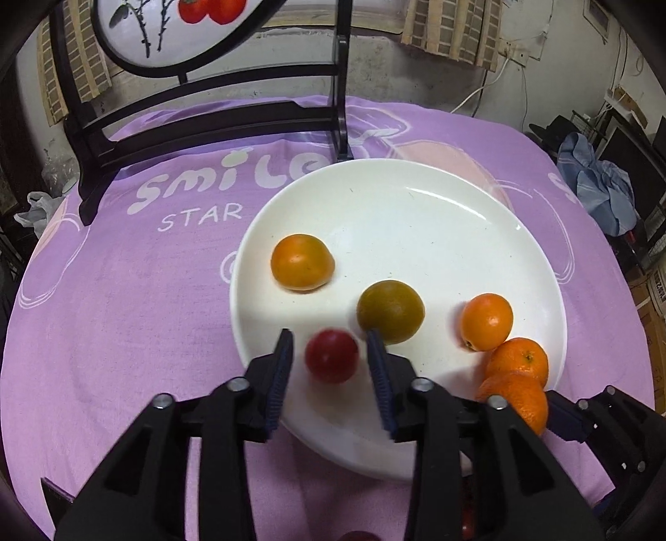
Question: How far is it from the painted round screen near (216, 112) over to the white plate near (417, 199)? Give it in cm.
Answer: ~24.2 centimeters

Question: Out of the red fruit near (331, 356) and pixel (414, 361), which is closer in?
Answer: The red fruit near (331, 356)

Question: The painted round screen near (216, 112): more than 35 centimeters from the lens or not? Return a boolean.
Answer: False

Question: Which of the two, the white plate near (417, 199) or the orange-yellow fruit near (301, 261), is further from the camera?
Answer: The white plate

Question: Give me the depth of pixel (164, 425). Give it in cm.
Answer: ~5.3 centimeters

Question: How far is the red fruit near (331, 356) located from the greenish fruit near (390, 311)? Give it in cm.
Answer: ~4.0 centimeters

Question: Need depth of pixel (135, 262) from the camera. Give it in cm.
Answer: ~18.3 centimeters

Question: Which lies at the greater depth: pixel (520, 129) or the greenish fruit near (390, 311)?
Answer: Pixel (520, 129)

